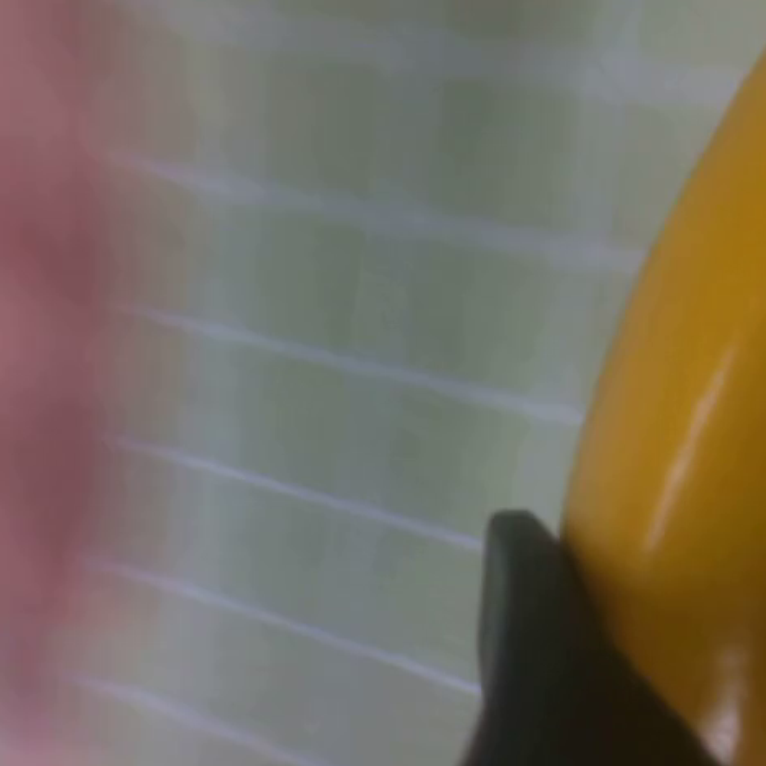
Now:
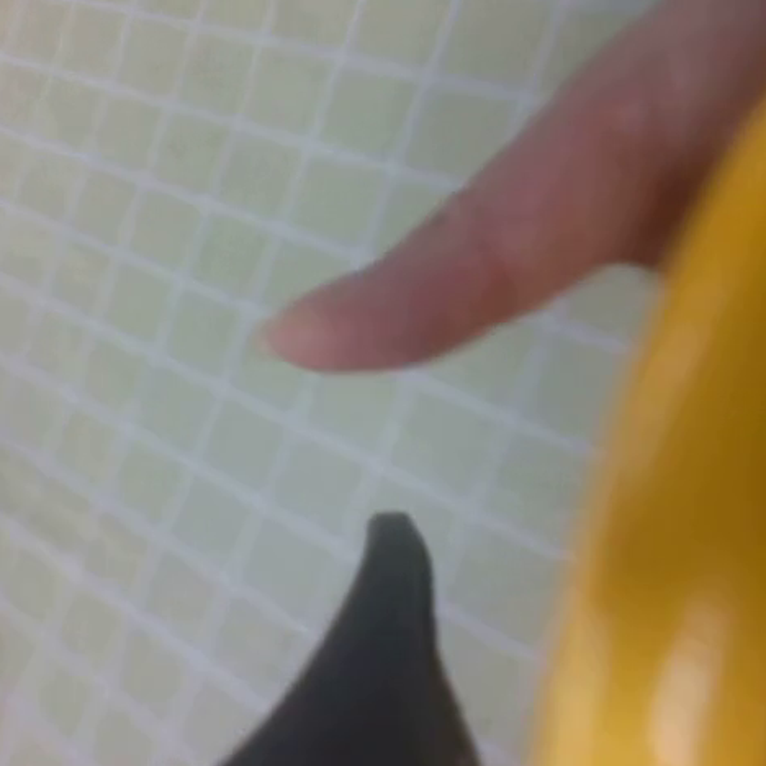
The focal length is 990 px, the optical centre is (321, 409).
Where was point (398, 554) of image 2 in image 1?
on the gripper
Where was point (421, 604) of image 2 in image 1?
on the gripper
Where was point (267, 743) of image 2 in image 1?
on the gripper
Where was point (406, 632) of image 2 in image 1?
on the gripper
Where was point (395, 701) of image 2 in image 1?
on the gripper
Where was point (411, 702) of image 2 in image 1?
on the gripper
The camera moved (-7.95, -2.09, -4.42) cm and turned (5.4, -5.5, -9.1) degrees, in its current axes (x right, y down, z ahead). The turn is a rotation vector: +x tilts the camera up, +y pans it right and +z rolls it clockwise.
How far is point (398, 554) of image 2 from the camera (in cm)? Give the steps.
In image 1: it moves with the camera, so can't triangulate
Depth ~ 10.5 cm
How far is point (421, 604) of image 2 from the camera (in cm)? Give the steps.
In image 1: it moves with the camera, so can't triangulate
Depth ~ 9.3 cm
